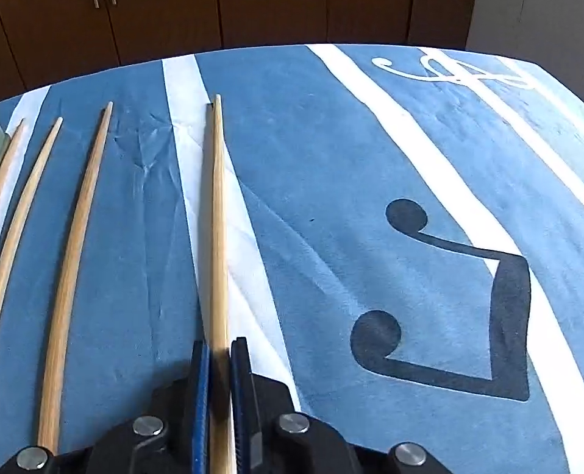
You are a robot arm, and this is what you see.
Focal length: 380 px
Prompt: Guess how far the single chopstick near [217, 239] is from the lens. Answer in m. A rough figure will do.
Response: Looks like 0.16 m.

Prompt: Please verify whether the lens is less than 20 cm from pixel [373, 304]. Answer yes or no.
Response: Yes

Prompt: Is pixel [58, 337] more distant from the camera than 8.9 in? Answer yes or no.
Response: No

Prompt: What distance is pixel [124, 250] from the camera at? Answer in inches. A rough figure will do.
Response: 6 in.

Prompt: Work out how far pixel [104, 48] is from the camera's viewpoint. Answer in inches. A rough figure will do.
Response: Roughly 43 in.

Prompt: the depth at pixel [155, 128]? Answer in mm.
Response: 220 mm or so.

